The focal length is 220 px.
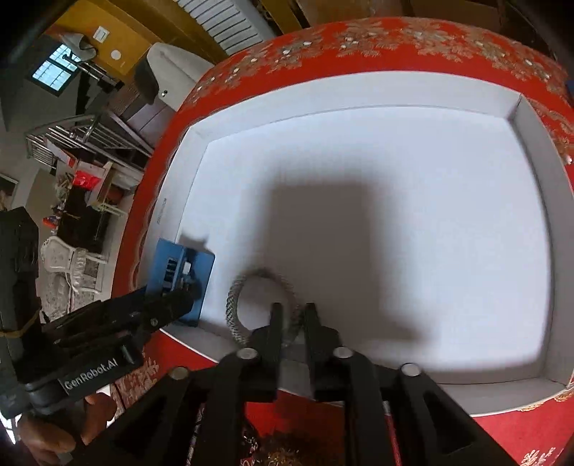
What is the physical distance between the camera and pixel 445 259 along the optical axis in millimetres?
103

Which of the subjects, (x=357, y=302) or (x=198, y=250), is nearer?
(x=357, y=302)

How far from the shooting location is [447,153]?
0.112 meters

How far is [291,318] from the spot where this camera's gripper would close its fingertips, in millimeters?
4

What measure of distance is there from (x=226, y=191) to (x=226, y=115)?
8.6cm

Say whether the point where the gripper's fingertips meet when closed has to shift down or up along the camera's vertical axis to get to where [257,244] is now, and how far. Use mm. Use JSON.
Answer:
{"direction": "up", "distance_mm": 44}

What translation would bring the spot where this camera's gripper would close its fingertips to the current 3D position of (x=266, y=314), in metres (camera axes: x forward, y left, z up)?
(0.012, 0.016, -0.003)

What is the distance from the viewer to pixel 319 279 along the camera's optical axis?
13.2cm

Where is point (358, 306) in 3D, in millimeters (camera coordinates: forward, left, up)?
(119, -39, -29)

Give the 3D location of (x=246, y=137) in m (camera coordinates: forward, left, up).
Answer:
(0.200, 0.044, 0.119)

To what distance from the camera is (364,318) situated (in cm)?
11.5

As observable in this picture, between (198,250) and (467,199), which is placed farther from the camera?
(198,250)

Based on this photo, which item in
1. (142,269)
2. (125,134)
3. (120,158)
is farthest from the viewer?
(120,158)

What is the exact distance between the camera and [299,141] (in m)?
0.167

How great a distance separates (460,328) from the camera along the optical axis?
90 mm

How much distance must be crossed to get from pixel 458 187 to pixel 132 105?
101.0 cm

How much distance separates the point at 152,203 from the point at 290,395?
0.288m

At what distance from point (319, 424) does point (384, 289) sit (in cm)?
9.6

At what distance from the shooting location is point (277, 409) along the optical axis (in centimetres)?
12.5

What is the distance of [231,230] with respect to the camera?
17.2 cm

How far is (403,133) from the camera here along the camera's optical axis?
0.130 metres

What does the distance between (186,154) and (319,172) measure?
0.156m

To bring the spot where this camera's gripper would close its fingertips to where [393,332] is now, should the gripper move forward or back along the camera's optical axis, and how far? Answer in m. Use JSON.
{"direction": "back", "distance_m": 0.023}

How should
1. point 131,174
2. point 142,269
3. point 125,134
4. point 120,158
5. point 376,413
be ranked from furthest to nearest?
point 131,174, point 120,158, point 125,134, point 142,269, point 376,413

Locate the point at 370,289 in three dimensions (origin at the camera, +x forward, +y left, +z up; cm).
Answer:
(11.8, -4.6, -2.0)

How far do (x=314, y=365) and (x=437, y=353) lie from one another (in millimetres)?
77

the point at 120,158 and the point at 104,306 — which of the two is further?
the point at 120,158
